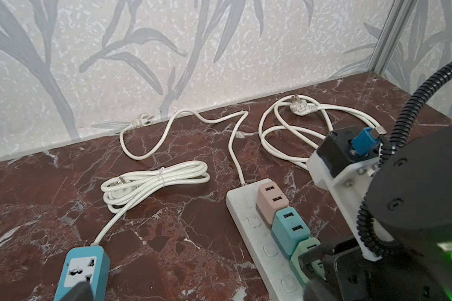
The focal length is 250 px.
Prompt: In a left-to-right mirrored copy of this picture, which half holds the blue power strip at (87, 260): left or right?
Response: Right.

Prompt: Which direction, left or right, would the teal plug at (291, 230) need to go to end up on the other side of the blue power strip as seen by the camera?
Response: Left.

